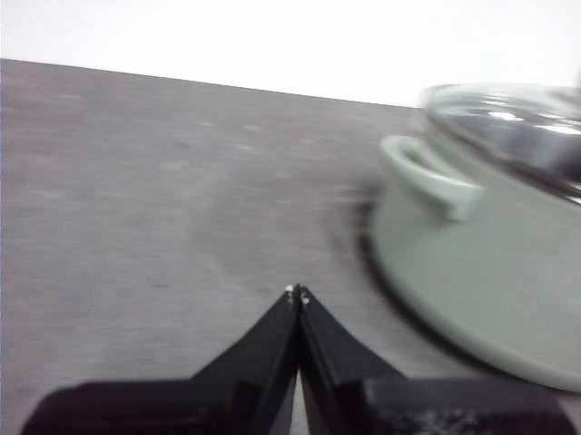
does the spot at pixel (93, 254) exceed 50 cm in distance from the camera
no

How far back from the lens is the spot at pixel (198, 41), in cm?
66.9 cm

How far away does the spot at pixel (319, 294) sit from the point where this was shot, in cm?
31.2 cm

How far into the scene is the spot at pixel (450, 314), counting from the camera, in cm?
26.4 cm

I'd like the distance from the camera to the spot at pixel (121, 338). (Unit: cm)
24.7 cm

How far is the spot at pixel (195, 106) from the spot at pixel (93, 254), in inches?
14.1 in

